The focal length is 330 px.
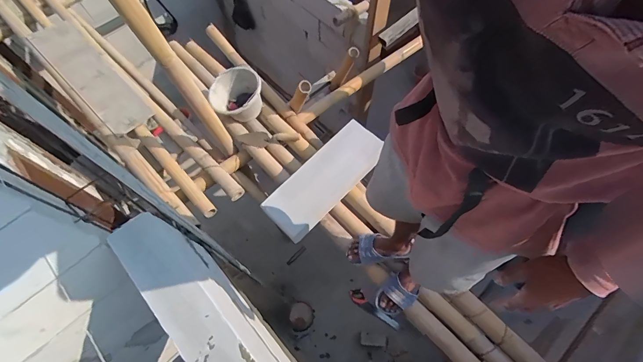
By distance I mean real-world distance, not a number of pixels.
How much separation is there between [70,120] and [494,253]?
8.489ft

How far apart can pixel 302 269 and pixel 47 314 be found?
217.3 centimetres

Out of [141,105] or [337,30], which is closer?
[141,105]

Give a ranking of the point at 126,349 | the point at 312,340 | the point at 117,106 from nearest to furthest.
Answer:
the point at 126,349
the point at 117,106
the point at 312,340

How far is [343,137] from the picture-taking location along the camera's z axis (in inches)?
53.58

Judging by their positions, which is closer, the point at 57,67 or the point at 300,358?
the point at 57,67

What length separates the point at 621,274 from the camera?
389 mm

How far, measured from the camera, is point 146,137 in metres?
1.532

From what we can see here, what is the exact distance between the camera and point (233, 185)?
1.452m

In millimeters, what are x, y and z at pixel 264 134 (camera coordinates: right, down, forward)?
(-263, -212, 1500)

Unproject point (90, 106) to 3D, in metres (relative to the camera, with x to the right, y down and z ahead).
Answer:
(-1.089, -0.353, 1.543)

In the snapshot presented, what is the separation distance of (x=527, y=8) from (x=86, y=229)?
2.525 feet

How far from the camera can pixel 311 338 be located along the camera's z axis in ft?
8.273

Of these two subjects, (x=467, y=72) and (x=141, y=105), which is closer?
(x=467, y=72)

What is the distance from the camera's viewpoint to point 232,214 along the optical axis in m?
2.789

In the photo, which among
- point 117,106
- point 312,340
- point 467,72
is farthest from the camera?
point 312,340

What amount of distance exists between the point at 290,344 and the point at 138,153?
177.8cm

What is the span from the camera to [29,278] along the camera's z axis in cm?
61.8

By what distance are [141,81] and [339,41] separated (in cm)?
128.4

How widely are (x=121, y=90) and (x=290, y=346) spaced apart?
6.729ft

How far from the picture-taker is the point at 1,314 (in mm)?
626

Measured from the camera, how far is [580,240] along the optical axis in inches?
17.66

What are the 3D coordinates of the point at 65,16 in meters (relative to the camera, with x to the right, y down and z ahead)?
(-1.526, -0.984, 1.954)
